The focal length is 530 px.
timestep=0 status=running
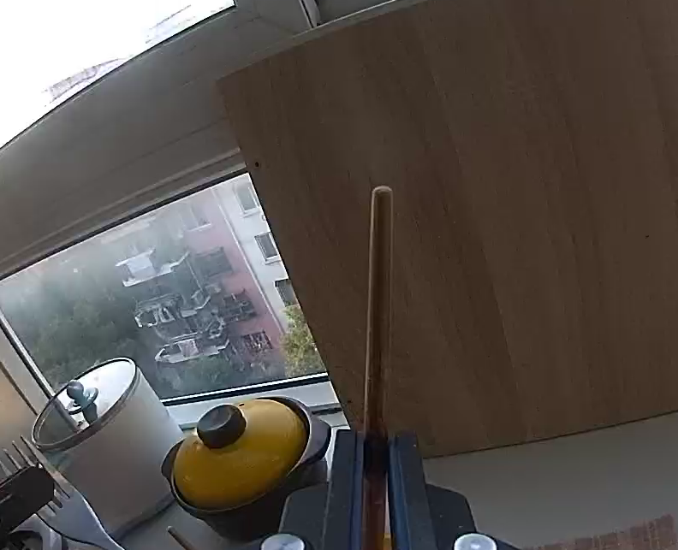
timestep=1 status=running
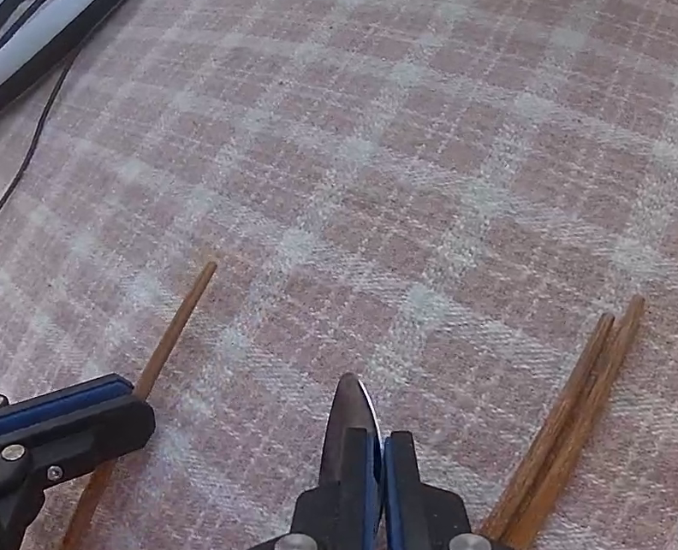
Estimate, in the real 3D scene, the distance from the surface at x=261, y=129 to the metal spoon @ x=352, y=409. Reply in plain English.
Close to 117 mm.
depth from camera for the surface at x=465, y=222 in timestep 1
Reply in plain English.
Its depth is about 154 mm.
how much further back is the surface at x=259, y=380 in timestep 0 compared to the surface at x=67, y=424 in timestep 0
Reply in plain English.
Roughly 161 mm farther from the camera.
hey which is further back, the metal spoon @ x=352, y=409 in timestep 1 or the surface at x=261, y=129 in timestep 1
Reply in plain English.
The surface at x=261, y=129 in timestep 1, it's more distant.
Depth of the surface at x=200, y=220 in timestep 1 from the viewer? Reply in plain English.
Close to 190 mm.
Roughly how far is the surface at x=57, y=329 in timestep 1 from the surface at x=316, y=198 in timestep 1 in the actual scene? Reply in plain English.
Best guess: 122 mm.
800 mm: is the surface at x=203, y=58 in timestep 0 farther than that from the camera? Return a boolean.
false
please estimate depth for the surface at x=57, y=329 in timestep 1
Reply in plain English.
It's roughly 197 mm from the lens.
